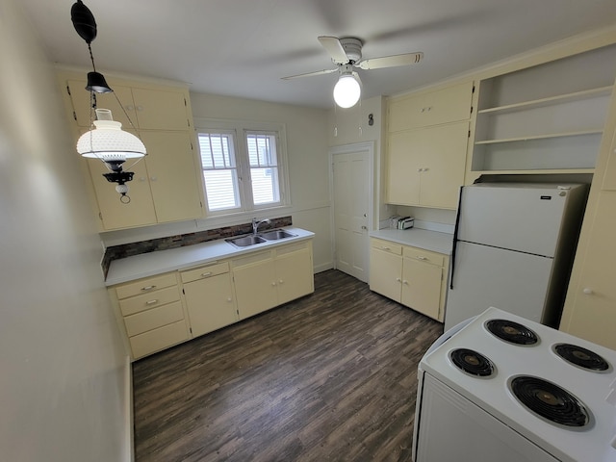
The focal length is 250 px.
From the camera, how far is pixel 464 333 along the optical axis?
1.31 metres

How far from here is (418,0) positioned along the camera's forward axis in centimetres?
133

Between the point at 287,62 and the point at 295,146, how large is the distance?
1.57m

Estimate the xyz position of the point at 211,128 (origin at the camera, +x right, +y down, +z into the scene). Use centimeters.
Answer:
(-113, -120, 293)

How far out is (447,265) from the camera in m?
2.54

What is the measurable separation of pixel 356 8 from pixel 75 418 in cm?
222

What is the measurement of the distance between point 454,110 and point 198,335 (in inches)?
139

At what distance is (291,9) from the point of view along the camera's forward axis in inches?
53.9

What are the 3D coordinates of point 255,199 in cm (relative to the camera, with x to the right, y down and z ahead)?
(-72, -43, 342)

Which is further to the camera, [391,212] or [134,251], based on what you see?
[391,212]

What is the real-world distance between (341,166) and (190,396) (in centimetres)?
326

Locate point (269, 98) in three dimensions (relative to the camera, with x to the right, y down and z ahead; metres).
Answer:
(-0.48, -1.64, 3.11)

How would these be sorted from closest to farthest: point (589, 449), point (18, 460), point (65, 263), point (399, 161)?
point (18, 460) → point (589, 449) → point (65, 263) → point (399, 161)

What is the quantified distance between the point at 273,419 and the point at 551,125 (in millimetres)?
3311

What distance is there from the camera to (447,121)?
104 inches

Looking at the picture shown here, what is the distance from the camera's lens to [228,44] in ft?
5.70

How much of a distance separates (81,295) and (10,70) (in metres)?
1.01

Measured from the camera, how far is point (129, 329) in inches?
89.3

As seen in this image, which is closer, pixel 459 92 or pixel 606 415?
pixel 606 415

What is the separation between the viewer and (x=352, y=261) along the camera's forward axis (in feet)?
13.0

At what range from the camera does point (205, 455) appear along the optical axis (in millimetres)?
1581

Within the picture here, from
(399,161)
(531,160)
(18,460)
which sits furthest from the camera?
(399,161)
